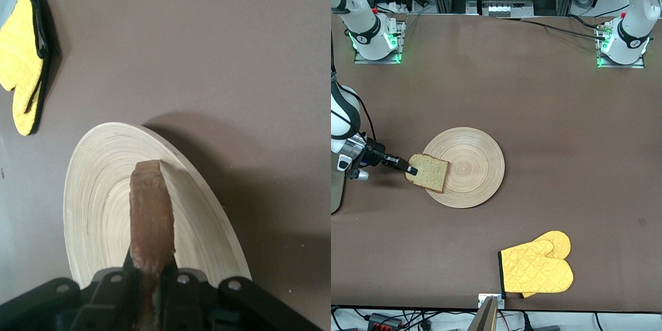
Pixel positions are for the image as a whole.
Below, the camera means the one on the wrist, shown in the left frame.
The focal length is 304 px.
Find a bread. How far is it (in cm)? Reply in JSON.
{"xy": [151, 217], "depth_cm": 14.7}
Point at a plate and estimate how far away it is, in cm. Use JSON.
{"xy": [111, 194], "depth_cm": 35.8}
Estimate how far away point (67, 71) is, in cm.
45.3
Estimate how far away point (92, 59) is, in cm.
39.2
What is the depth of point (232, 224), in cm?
25.5
